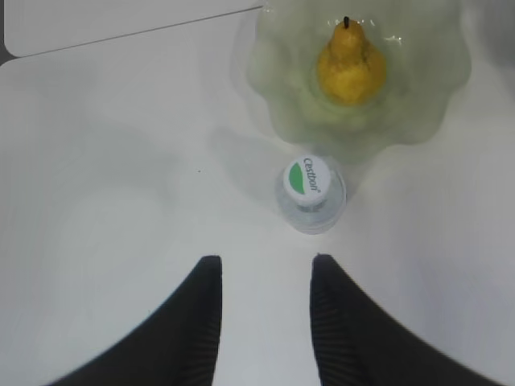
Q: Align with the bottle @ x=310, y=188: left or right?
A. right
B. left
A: A.
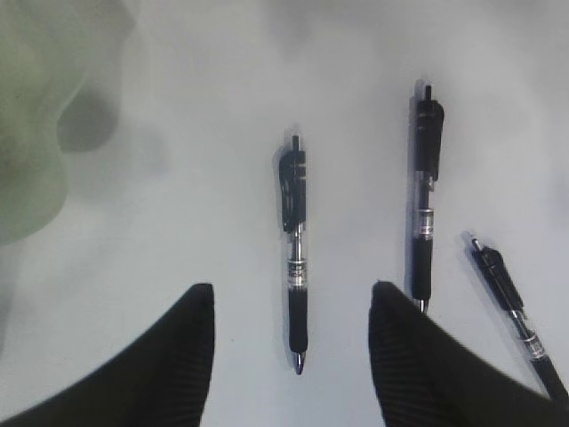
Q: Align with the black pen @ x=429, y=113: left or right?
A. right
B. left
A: A.
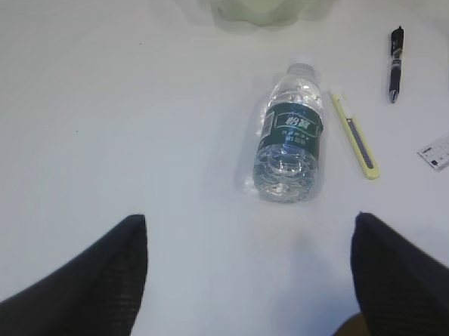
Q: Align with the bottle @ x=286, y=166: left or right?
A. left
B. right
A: B.
